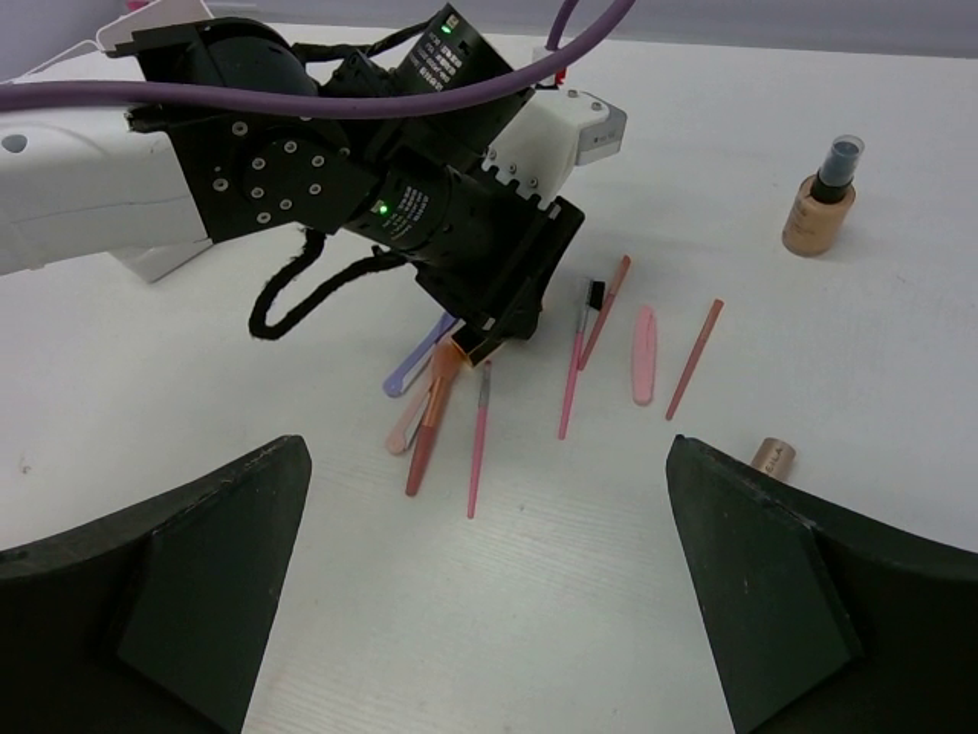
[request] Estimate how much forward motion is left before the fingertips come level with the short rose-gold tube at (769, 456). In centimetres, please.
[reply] Roughly 12.3 centimetres
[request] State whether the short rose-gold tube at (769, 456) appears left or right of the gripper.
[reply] Right
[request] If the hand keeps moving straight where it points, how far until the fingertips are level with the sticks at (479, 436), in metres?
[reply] Roughly 0.164 metres
